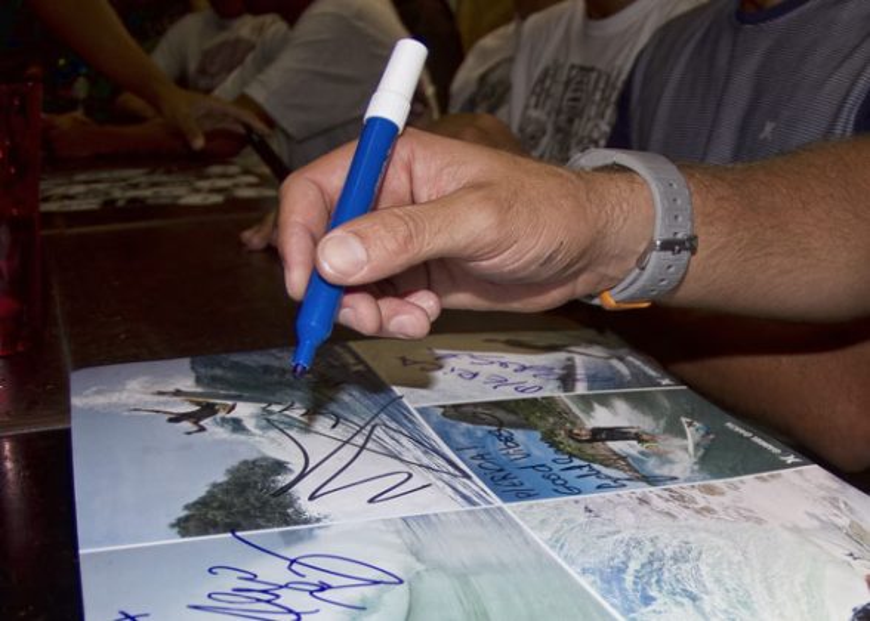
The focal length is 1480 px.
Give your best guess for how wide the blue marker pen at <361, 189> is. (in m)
Approx. 0.012 metres
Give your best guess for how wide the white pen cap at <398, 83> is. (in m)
Approx. 0.014 metres
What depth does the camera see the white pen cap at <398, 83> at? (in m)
Approx. 0.574 metres
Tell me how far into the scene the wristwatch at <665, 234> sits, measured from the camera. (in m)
Approx. 0.626 metres
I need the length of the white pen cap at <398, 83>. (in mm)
Approx. 32 millimetres
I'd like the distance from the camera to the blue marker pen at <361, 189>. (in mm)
Approx. 566 millimetres
